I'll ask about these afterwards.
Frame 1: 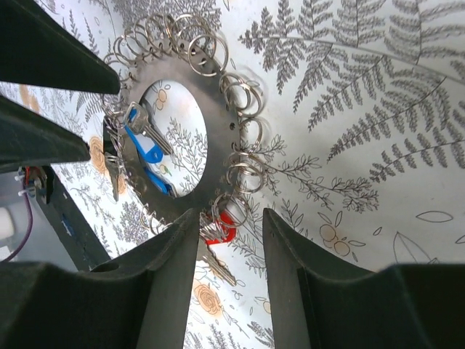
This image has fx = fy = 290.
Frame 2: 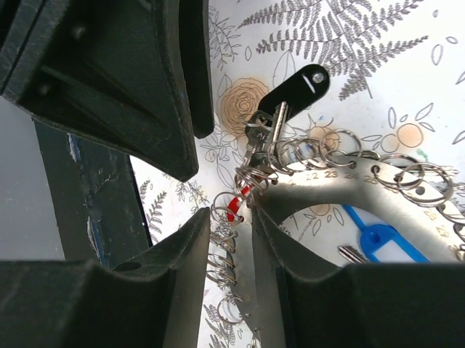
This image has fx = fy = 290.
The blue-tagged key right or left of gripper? right
